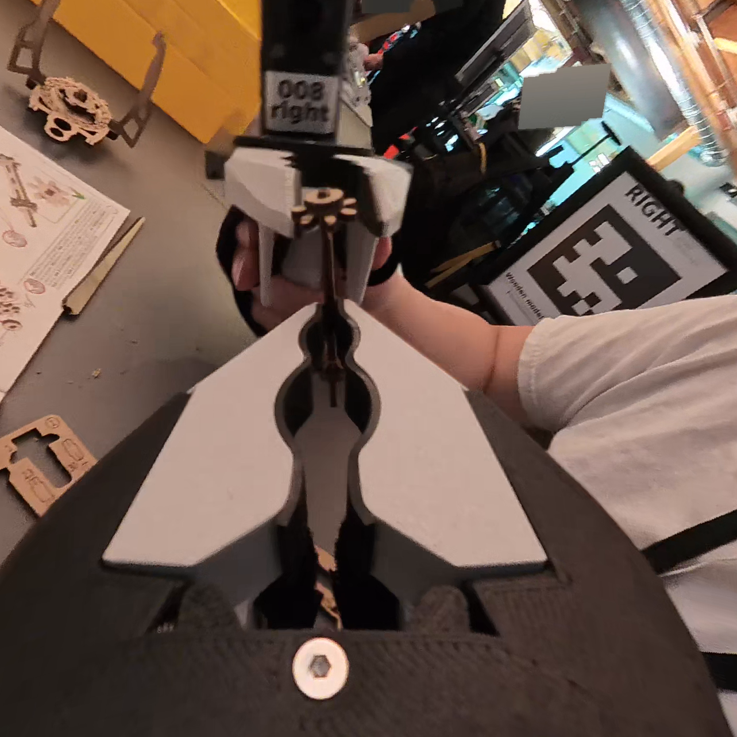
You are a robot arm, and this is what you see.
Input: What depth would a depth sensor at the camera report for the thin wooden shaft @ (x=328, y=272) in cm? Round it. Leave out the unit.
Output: 13
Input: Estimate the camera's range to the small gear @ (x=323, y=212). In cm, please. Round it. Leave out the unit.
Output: 12
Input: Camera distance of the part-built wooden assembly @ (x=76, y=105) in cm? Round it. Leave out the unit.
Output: 27
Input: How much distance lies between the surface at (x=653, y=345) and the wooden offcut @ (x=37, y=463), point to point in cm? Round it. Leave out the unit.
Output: 39
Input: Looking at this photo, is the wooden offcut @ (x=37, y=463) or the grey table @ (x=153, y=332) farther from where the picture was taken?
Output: grey table
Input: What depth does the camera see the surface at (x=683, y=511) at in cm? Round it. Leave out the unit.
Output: 29
